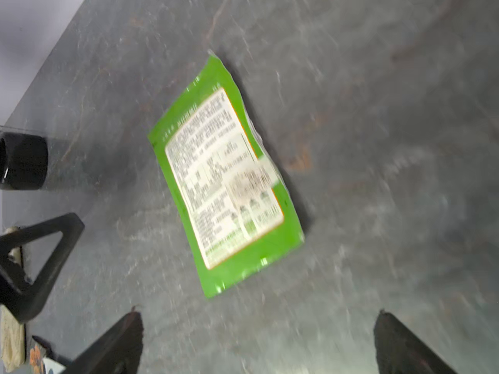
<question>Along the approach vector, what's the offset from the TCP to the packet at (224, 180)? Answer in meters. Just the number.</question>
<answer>0.110</answer>
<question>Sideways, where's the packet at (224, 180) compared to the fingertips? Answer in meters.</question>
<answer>left by 0.025</answer>
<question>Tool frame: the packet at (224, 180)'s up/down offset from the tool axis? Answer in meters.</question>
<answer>up by 0.004</answer>
